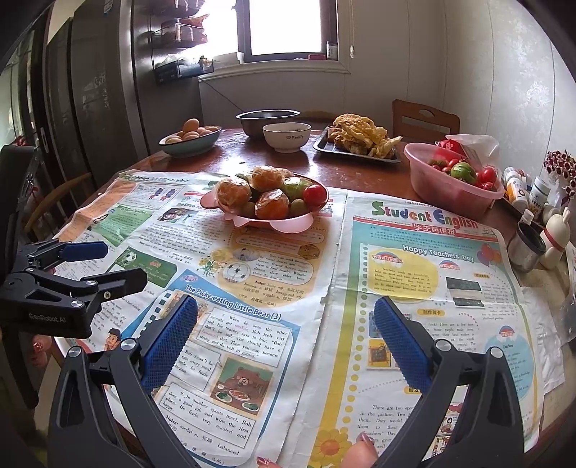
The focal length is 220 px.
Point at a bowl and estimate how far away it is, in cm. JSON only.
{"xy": [287, 137], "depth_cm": 44.2}
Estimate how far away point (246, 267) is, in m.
0.221
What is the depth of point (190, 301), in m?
0.102
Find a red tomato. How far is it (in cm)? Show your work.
Location: (315, 195)
Edge pixels: (304, 201), (325, 189)
Apparent size = sqrt((325 - 304)**2 + (201 - 189)**2) = 24 px
Physical size ~ 2.8 cm
Distance = focal length * physical size / apparent size = 220 * 2.8 / 24 = 25.7 cm
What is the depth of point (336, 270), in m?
0.216
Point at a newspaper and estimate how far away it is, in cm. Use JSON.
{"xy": [229, 397], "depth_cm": 12.4}
